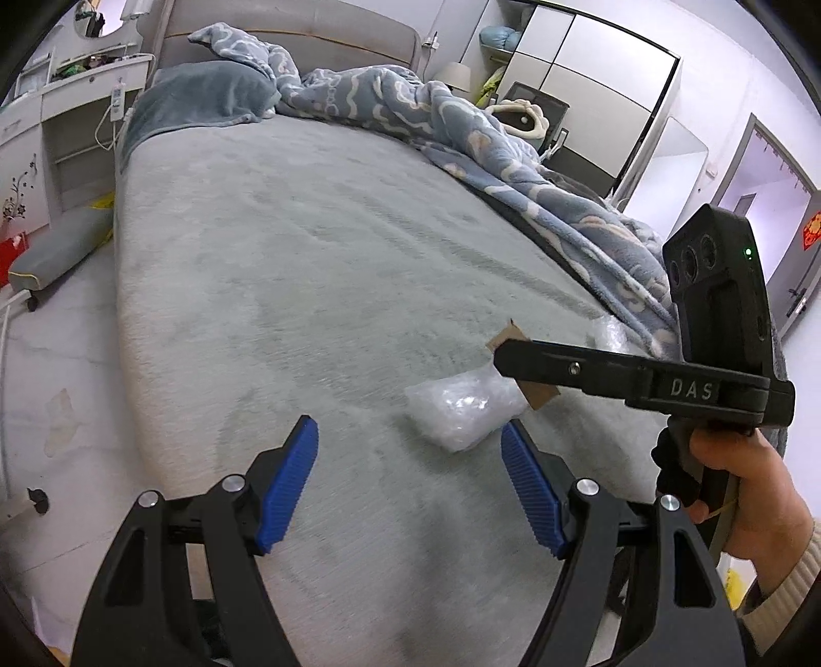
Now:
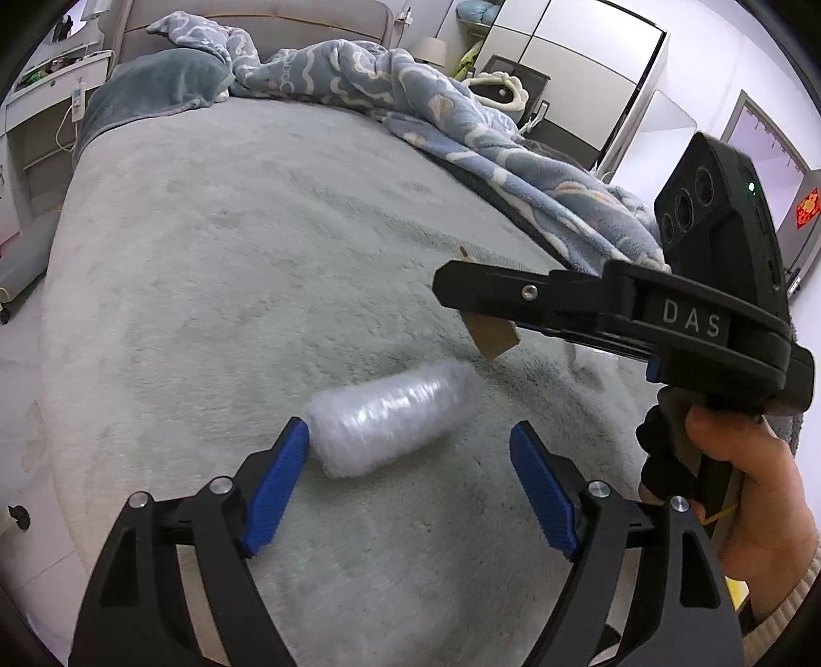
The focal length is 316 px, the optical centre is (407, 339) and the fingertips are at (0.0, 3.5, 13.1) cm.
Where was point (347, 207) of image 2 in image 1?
[418, 232]
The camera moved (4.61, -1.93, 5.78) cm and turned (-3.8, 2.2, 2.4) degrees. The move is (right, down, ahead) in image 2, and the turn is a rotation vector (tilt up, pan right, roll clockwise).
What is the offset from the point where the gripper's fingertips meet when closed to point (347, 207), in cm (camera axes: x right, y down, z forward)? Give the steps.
In image 1: (418, 232)
Lens distortion: too large to triangulate
Estimated depth ≈ 25.4 cm
Right of the camera ≈ -5.2 cm
Down from the camera ≈ -11.5 cm
Offset = (right, down, depth) - fingertips = (-5.2, -11.5, 25.4) - (0.0, 3.5, 13.1) = (-5.2, -15.0, 12.3) cm
If I closed now, would that point be between the fingertips? no
